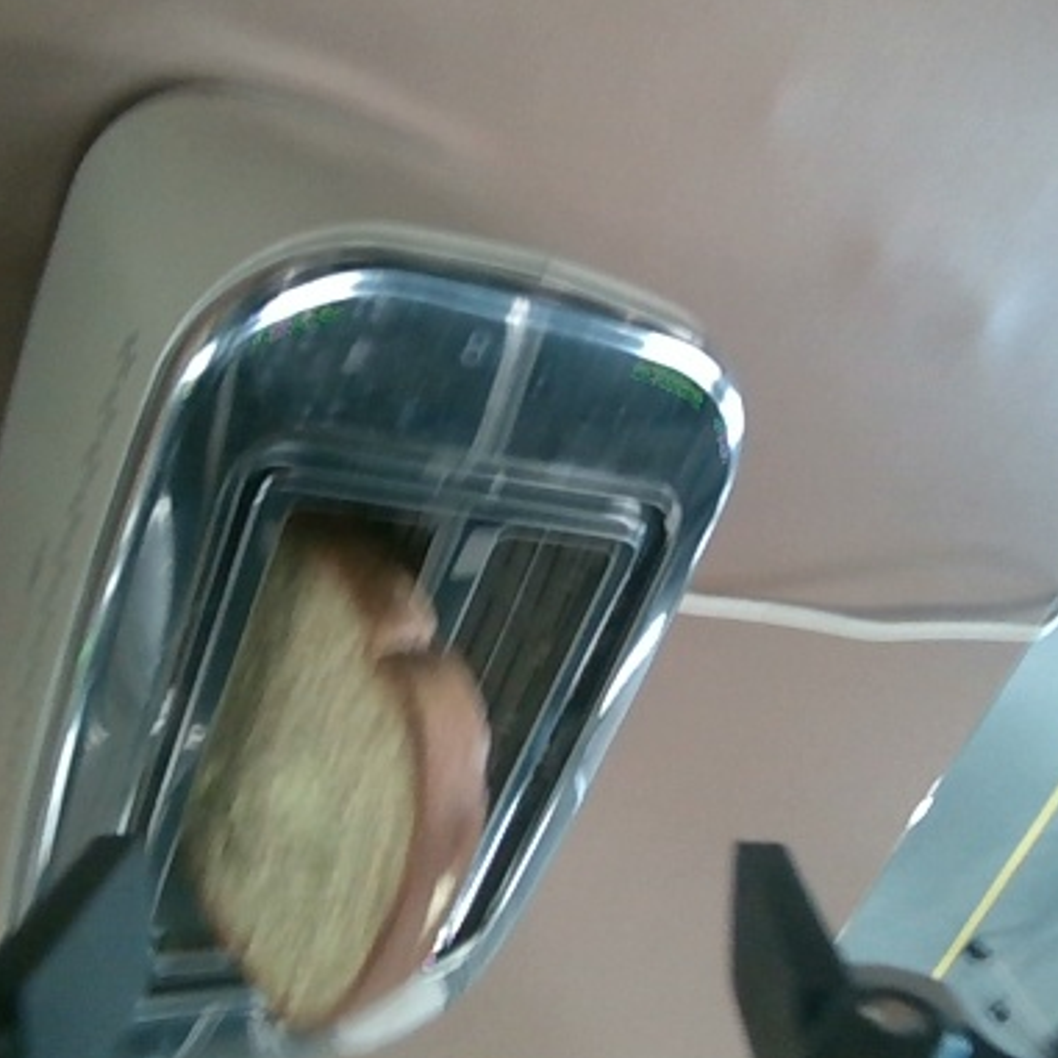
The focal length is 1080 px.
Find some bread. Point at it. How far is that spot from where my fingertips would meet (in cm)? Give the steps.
Where the fingertips would meet: pixel (452, 873), depth ≈ 16.4 cm
Bread: pixel (334, 823), depth ≈ 23.9 cm
Ahead = object depth − fingertip depth = 23.9 − 16.4 = 7.5 cm
Right of the fingertips ≈ -3.1 cm
Down from the fingertips ≈ 1.6 cm
Distance = √(ahead² + right² + down²) = √(7.5² + (-3.1)² + 1.6²) = 8.3 cm
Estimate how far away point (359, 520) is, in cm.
25.0
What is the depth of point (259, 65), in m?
0.355
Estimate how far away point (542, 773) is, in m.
0.313
